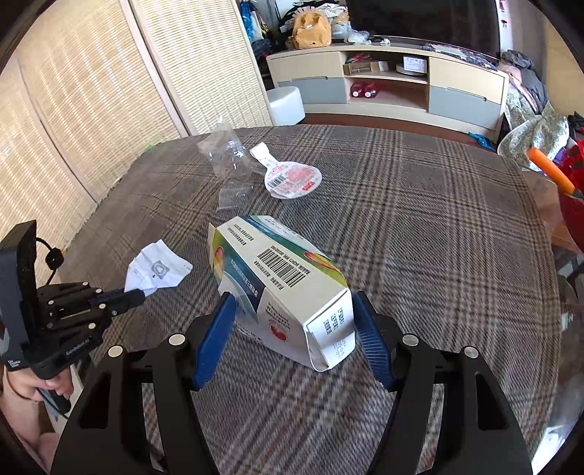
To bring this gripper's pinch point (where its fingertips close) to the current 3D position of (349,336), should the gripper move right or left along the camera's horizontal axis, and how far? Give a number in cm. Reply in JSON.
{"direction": "right", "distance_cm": 2.9}

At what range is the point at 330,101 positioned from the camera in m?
1.22

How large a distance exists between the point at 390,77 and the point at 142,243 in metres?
1.39

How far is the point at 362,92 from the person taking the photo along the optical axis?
3.791 feet

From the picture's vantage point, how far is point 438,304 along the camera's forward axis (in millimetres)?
156

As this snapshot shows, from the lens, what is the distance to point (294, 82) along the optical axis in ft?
3.90

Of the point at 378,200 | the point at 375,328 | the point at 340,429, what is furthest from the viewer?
the point at 378,200

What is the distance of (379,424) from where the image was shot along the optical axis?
113mm

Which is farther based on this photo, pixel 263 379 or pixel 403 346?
pixel 263 379

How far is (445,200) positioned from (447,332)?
154mm

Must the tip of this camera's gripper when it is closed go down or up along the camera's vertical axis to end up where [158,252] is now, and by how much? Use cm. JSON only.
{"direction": "up", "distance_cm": 2.4}

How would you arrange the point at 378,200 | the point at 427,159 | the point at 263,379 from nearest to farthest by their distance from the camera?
the point at 263,379
the point at 378,200
the point at 427,159

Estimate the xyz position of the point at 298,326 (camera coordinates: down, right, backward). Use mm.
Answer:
(35, 3, -87)

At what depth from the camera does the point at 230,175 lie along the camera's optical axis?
32.7 cm

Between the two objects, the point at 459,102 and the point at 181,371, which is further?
the point at 459,102

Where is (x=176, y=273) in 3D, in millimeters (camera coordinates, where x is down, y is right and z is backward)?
(32, -112, -198)

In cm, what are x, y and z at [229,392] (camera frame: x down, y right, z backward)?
(12.7, -5.2, -15.2)

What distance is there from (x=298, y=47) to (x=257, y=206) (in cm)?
133.1

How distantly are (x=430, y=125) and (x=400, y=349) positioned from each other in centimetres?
144.4

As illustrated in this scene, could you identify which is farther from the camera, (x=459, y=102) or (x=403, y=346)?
(x=459, y=102)

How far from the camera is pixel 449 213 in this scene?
0.674ft

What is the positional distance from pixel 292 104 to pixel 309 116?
0.844 feet

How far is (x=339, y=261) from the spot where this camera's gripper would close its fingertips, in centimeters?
8.9

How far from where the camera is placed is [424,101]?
3.358 ft

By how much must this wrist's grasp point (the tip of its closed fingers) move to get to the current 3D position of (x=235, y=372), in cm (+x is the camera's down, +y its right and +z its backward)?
(7.5, -4.8, -3.3)

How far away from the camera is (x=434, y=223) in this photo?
203 mm

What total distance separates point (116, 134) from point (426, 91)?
4.910 feet
